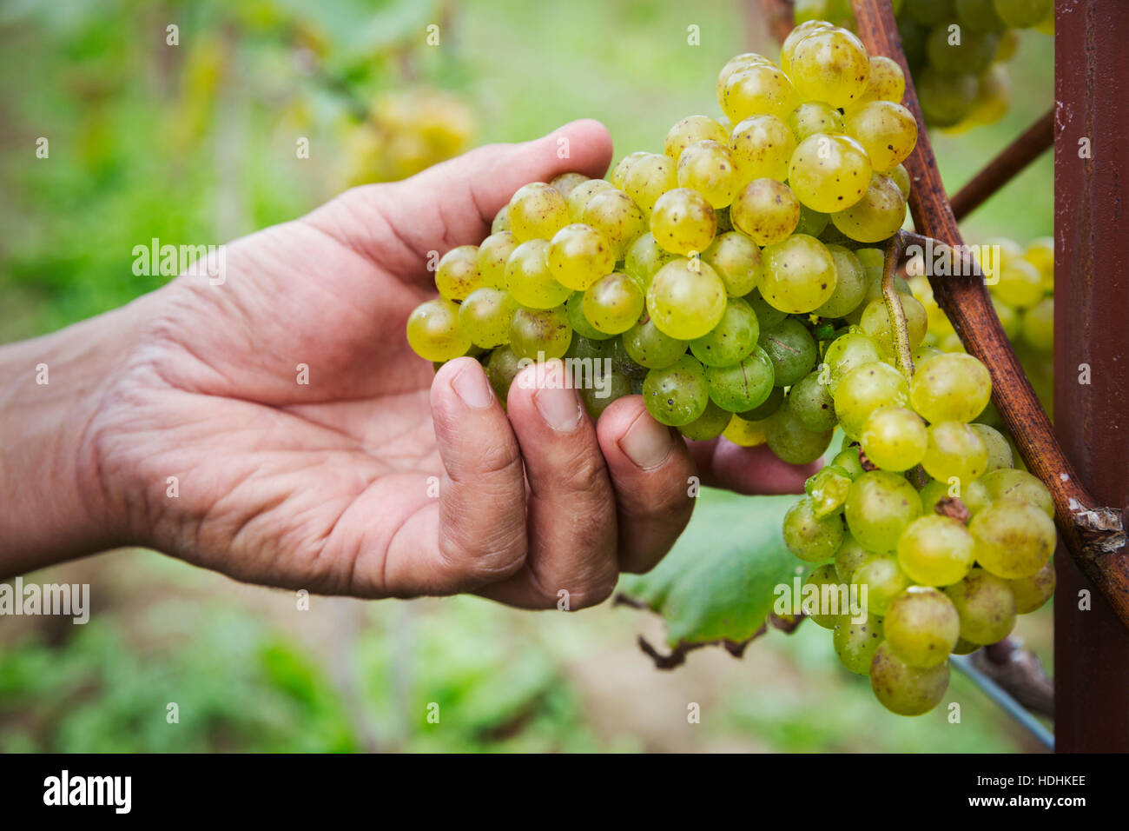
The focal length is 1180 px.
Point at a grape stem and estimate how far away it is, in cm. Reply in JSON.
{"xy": [896, 309], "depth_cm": 21.9}
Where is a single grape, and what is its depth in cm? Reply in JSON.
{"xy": [921, 627], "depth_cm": 20.0}
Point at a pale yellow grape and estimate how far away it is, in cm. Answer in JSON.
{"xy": [830, 68], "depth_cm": 22.0}
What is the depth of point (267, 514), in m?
0.315
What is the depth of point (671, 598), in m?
0.318
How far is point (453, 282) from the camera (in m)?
0.255
